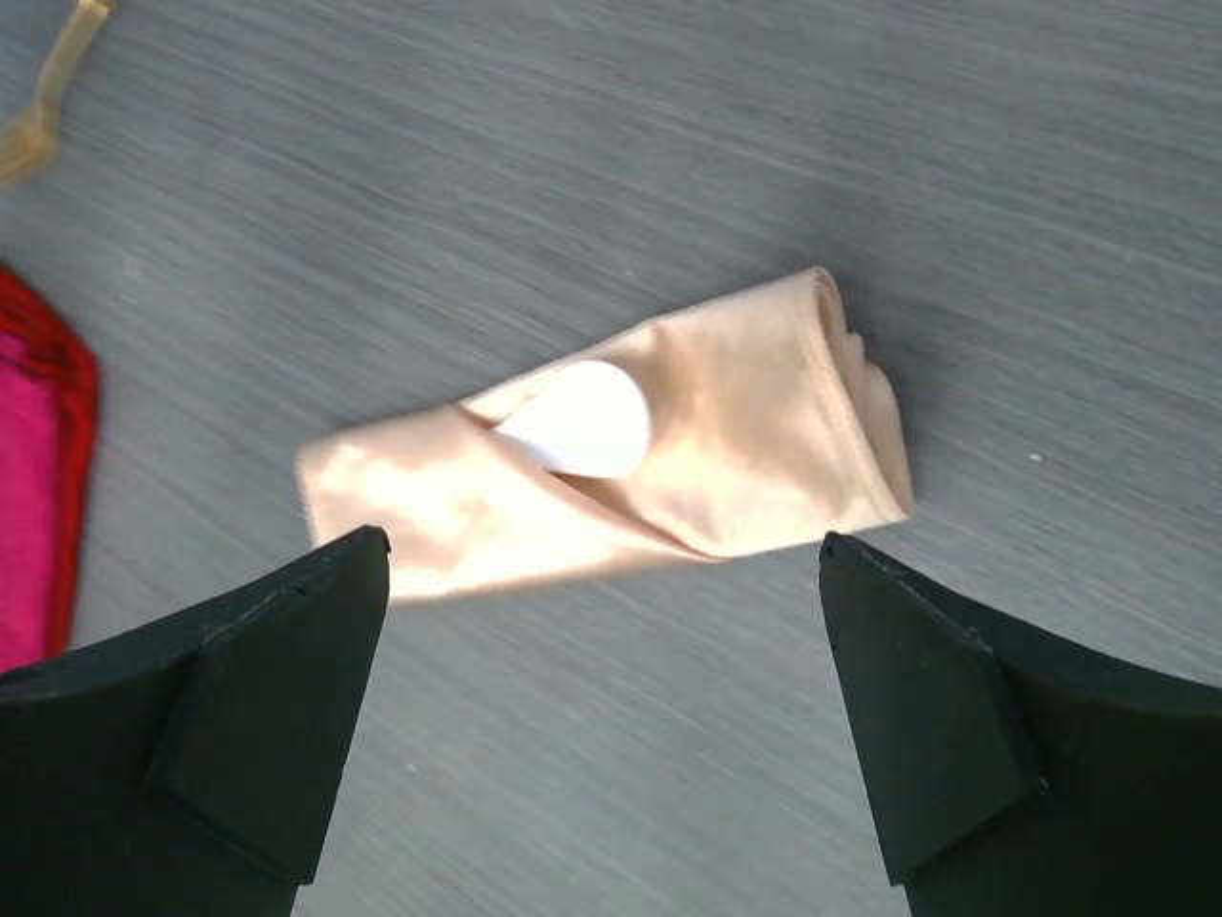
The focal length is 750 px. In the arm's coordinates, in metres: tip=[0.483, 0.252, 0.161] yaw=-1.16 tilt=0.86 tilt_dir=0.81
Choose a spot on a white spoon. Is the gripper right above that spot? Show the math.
White spoon: pixel (587, 428)
Spot straight below the gripper: (744, 480)
Error right in the picture ≈ -0.061 m
Error up in the picture ≈ 0.016 m
Picture right, in the arm's axes = (cos(yaw), sin(yaw)) = (cos(-1.16), sin(-1.16)) = (0.399, -0.917)
Picture up, in the arm's axes = (-sin(yaw), cos(yaw)) = (0.917, 0.399)
Move = error right × picture right + error up × picture up = -0.061 × (0.399, -0.917) + 0.016 × (0.917, 0.399) = (-0.010, 0.062) m
Target = tip + move = (0.483, 0.252) + (-0.010, 0.062) = (0.473, 0.314) m
Distance to move = √((-0.010)² + 0.062²) = 0.063 m
Lined up (within 0.02 m)? 0.063 ≥ 0.02, so no
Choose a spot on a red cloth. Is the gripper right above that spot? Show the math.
Red cloth: pixel (48, 371)
Spot straight below the gripper: (744, 480)
Error right in the picture ≈ -0.395 m
Error up in the picture ≈ 0.036 m
Picture right, in the arm's axes = (cos(yaw), sin(yaw)) = (cos(-1.16), sin(-1.16)) = (0.399, -0.917)
Picture up, in the arm's axes = (-sin(yaw), cos(yaw)) = (0.917, 0.399)
Move = error right × picture right + error up × picture up = -0.395 × (0.399, -0.917) + 0.036 × (0.917, 0.399) = (-0.125, 0.377) m
Target = tip + move = (0.483, 0.252) + (-0.125, 0.377) = (0.358, 0.629) m
Distance to move = √((-0.125)² + 0.377²) = 0.397 m
Lined up (within 0.02 m)? 0.397 ≥ 0.02, so no
